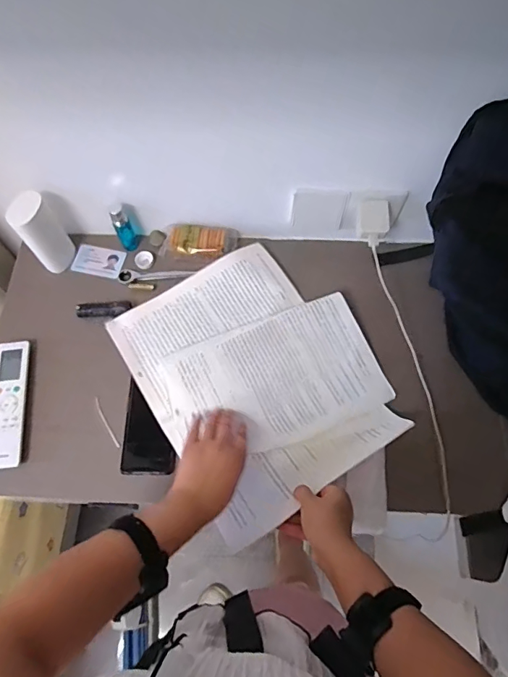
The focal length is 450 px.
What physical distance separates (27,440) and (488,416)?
2.234 ft

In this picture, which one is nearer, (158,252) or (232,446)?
(232,446)

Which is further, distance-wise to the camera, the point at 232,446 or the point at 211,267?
the point at 211,267

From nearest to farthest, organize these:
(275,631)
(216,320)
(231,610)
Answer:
(275,631) < (231,610) < (216,320)

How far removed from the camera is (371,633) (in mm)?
416

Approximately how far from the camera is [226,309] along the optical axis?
2.450 feet

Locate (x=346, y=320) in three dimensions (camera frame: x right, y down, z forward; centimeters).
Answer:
(14.7, -2.8, 71.3)

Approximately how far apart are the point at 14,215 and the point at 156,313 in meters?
0.25

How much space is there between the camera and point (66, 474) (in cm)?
67.5

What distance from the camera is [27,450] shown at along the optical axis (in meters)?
0.66

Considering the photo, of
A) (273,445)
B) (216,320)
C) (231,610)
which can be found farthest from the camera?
(216,320)

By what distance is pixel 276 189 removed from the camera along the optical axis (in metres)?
0.92

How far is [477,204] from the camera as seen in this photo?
1.642 feet

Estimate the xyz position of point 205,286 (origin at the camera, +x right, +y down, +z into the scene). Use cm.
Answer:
(-8.1, -8.6, 75.0)

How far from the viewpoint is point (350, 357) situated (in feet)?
2.31

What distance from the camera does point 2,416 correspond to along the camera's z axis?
664 mm

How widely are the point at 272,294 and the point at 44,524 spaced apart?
73.9 centimetres

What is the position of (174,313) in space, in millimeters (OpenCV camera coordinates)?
(-131, -41, 739)

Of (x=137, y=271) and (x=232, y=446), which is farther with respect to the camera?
(x=137, y=271)

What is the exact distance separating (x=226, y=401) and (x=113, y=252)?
1.152 ft

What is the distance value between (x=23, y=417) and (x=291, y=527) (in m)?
0.42

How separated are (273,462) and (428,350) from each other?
294mm

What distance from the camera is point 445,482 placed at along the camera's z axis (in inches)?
25.08
